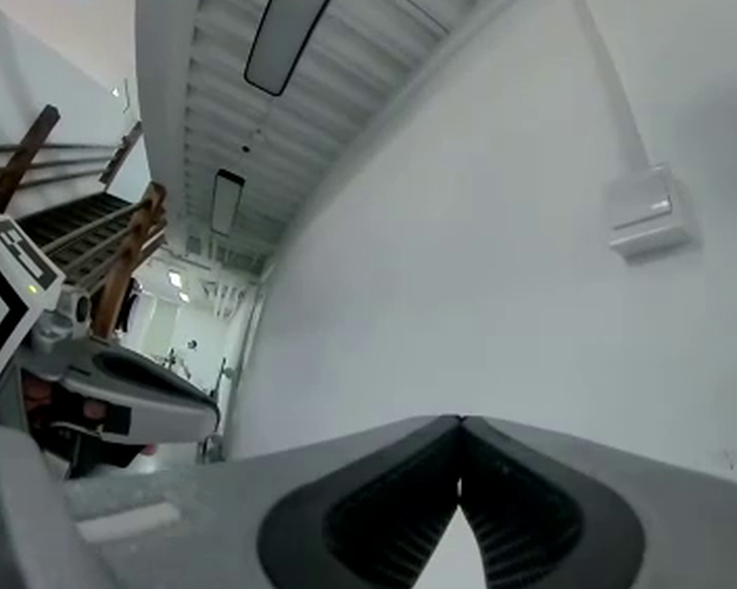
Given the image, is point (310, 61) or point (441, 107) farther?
point (310, 61)

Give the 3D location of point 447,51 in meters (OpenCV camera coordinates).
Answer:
(0.251, -0.938, 0.981)

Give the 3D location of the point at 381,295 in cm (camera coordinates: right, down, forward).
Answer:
(3.1, 0.3, 82.7)

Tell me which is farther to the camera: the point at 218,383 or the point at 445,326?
the point at 218,383

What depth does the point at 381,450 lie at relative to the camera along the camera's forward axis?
8.3cm

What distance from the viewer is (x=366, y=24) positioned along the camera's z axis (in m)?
1.150

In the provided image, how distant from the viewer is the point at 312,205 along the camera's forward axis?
2285mm

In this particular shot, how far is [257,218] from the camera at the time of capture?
330.2 centimetres

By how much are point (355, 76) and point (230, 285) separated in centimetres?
349.1

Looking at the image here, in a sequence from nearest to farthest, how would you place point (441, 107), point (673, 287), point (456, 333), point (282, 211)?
1. point (673, 287)
2. point (456, 333)
3. point (441, 107)
4. point (282, 211)

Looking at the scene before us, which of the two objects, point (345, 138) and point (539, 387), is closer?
point (539, 387)

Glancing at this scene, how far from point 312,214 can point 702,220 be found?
85.02 inches

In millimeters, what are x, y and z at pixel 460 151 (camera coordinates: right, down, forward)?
(204, -339, 671)

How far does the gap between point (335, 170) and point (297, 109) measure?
0.439m

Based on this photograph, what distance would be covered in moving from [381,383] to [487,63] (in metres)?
0.875

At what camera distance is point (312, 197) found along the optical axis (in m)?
2.415

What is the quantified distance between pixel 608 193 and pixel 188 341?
14.899ft

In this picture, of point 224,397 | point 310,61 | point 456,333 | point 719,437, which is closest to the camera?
point 719,437

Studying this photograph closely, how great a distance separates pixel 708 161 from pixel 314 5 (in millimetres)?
1194

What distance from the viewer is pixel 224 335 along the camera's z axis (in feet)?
13.612

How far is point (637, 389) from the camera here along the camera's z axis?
0.233m

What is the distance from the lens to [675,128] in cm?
22.4

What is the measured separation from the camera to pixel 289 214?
3090mm
